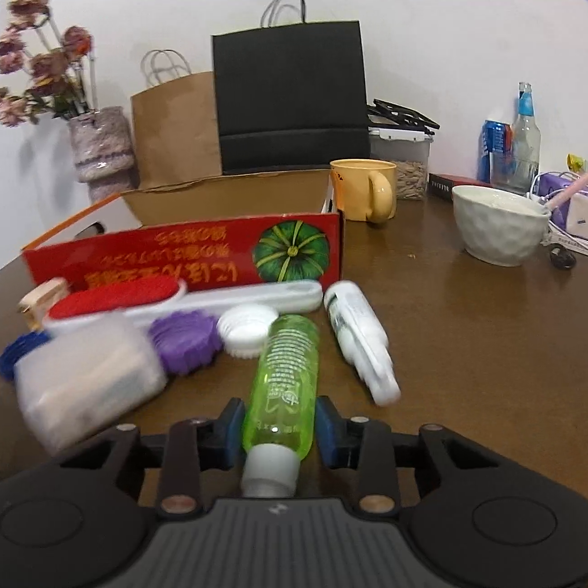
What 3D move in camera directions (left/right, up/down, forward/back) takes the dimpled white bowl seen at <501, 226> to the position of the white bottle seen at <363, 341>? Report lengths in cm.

17.3 centimeters to the left / 10.7 centimeters down / 8.6 centimeters back

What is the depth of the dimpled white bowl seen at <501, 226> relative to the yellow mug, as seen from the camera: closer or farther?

closer

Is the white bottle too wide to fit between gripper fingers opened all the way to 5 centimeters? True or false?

false

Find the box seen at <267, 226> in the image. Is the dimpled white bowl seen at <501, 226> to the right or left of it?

right

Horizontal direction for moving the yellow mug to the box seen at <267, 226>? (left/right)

left

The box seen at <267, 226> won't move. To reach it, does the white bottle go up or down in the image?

up

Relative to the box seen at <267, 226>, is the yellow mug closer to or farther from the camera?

farther

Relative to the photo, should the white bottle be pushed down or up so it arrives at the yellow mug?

up

